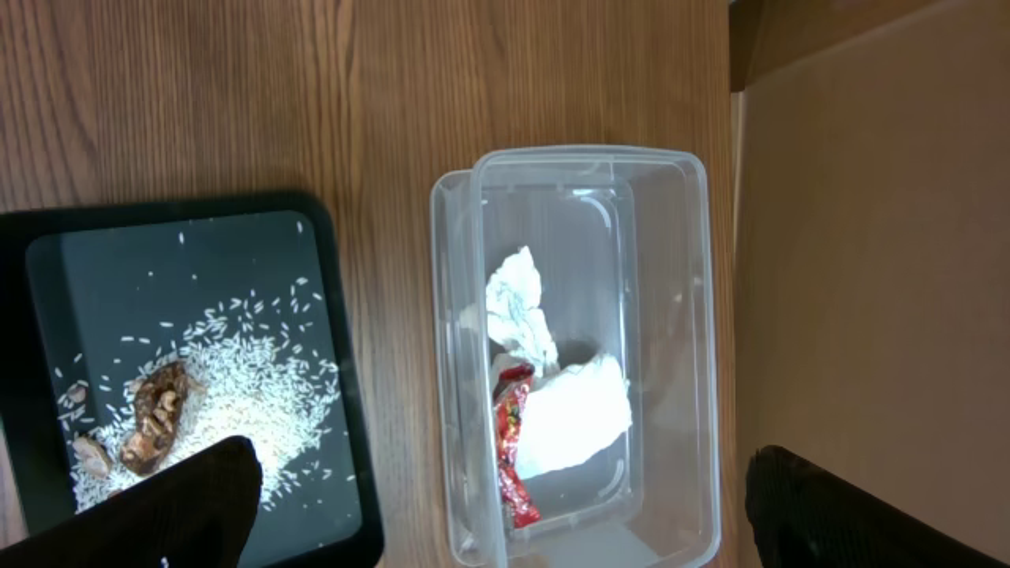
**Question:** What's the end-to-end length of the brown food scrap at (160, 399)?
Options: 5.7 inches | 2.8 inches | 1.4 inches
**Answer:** 2.8 inches

